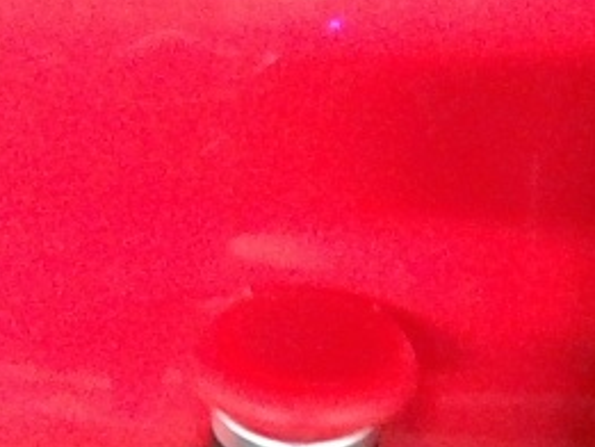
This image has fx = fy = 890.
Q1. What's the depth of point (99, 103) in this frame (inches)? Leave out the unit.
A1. 6.1

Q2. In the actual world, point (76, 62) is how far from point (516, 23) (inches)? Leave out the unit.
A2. 2.9

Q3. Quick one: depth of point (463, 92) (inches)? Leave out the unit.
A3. 5.9

